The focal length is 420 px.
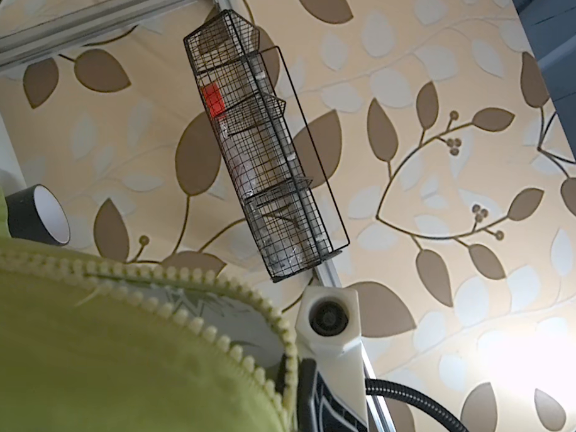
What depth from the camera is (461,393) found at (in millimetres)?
751

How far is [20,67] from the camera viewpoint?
748 mm

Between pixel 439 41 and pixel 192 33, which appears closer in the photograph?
pixel 192 33

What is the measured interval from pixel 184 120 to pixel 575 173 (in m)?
0.742

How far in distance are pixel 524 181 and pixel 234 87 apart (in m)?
0.563

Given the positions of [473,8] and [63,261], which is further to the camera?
[473,8]

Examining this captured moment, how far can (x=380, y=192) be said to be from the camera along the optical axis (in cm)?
77.5

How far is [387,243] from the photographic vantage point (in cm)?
76.7

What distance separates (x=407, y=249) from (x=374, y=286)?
8.9 centimetres

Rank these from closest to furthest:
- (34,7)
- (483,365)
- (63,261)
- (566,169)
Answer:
(63,261), (34,7), (483,365), (566,169)

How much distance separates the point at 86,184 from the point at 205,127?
0.751ft

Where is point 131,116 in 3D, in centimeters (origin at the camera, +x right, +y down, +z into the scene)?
(-27.8, -16.3, 75.7)

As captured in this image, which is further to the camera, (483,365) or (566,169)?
(566,169)

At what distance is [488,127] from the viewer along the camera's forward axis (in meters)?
0.806

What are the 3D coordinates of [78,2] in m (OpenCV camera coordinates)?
(-0.344, -0.324, 0.709)

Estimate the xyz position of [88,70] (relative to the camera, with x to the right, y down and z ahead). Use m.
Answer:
(-0.354, -0.238, 0.758)

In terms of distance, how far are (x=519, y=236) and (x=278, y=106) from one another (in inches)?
19.70

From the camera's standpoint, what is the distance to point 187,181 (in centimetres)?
75.4

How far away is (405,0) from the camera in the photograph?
82.0 cm

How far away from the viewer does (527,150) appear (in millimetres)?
808

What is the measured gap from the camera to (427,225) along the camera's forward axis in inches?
30.58

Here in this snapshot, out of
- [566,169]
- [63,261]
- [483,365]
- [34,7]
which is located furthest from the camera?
[566,169]

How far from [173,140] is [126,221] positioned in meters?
0.159
